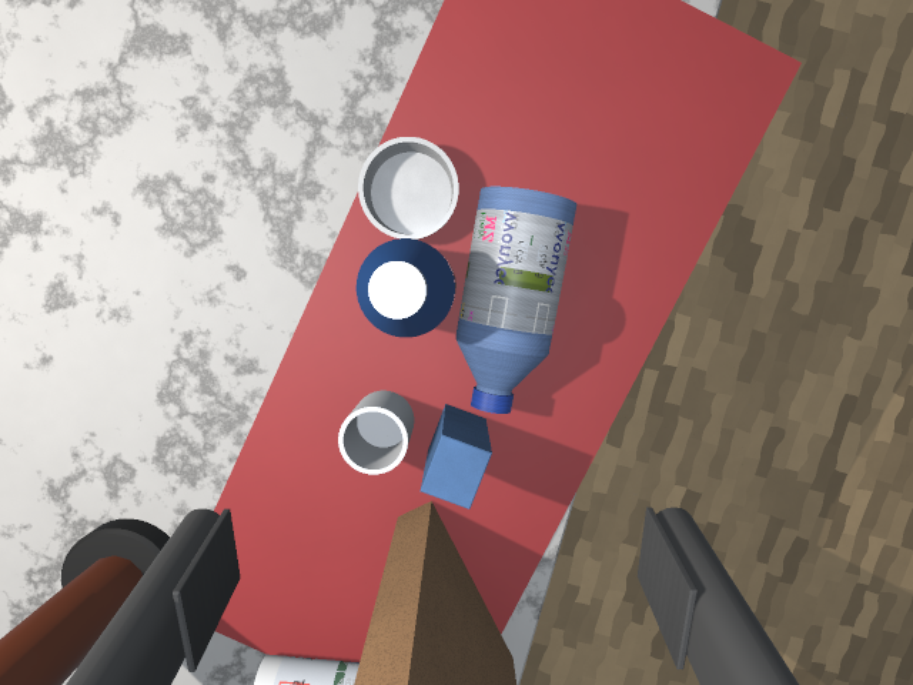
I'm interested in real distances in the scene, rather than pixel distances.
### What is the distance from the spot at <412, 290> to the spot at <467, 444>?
About 12 cm.

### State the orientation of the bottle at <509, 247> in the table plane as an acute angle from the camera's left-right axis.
About 80°.

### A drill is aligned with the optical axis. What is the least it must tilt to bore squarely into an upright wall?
About 84°.

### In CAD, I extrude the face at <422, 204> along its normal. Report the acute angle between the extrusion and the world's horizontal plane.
About 90°.

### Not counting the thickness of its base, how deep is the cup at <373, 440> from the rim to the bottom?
About 5 cm.

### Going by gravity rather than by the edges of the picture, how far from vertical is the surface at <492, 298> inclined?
About 65°.

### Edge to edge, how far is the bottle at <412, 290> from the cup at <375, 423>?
About 6 cm.

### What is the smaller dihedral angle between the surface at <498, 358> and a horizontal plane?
About 35°.

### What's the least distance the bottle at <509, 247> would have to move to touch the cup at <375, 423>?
About 5 cm.

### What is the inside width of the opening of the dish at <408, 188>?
About 6 cm.

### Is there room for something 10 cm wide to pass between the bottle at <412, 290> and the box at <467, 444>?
No.

